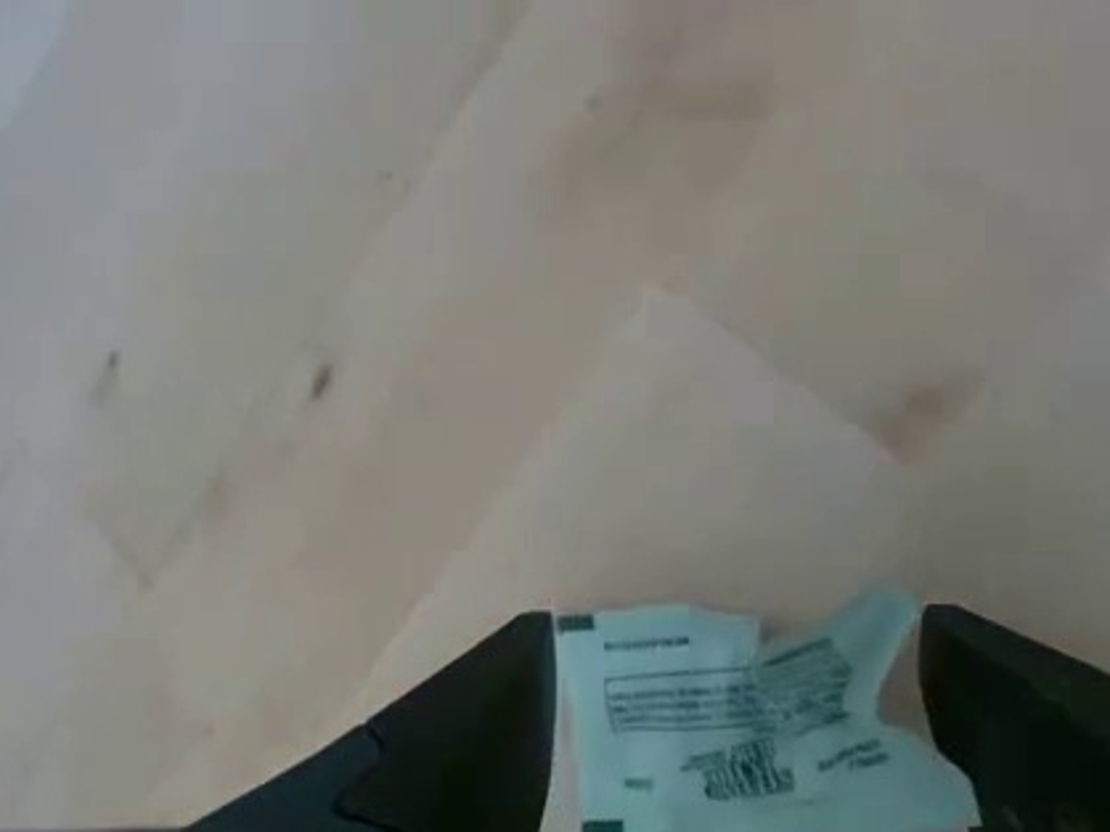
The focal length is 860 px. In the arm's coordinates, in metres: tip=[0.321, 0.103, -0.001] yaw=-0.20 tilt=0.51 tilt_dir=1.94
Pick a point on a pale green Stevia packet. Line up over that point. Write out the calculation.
Pale green Stevia packet: at (737, 751)
Spot straight below the gripper: (753, 625)
Offset right in the image ≈ -0.002 m
Offset up in the image ≈ -0.018 m
Image right, in the arm's axes = (cos(yaw), sin(yaw)) = (cos(-0.20), sin(-0.20)) = (0.980, -0.199)
Image up, in the arm's axes = (-sin(yaw), cos(yaw)) = (0.199, 0.980)
Move = offset right × image right + offset up × image up = -0.002 × (0.980, -0.199) + (-0.018) × (0.199, 0.980) = (-0.006, -0.017) m
Goal = tip + move = (0.321, 0.103) + (-0.006, -0.017) = (0.315, 0.086) m
Length of the move = √((-0.006)² + (-0.017)²) = 0.018 m
Lined up already (within 0.02 m)? 0.018 < 0.02, so yes
